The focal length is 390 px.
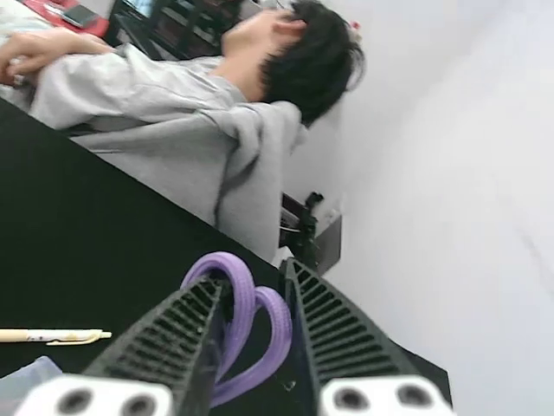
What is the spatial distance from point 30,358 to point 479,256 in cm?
66.4

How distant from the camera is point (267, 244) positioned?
71.9cm

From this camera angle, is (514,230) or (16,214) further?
(514,230)

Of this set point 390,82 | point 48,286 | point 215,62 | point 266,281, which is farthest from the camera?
point 390,82

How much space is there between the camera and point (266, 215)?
2.235 feet

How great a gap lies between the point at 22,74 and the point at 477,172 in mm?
808

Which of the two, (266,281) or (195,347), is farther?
(266,281)

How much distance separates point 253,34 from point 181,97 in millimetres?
231

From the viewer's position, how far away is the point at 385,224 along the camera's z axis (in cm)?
101.0

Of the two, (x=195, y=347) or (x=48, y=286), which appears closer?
(x=195, y=347)

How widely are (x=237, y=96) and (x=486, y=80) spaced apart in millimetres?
591

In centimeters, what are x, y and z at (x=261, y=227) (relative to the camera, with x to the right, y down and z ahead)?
(-1.7, 4.0, 69.1)

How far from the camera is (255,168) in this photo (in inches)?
25.01

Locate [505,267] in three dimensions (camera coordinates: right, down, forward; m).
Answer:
(0.366, 0.098, 0.619)

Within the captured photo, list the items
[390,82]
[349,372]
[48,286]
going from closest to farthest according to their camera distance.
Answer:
[349,372] → [48,286] → [390,82]

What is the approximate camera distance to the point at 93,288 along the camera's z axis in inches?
17.40

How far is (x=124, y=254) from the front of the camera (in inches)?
19.33

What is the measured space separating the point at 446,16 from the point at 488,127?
61.3cm

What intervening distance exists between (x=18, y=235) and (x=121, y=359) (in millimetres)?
436

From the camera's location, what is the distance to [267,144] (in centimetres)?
62.8

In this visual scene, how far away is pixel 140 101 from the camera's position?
58.6 centimetres

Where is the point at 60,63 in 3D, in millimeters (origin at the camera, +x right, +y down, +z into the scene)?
(-319, -213, 594)

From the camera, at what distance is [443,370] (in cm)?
62.6
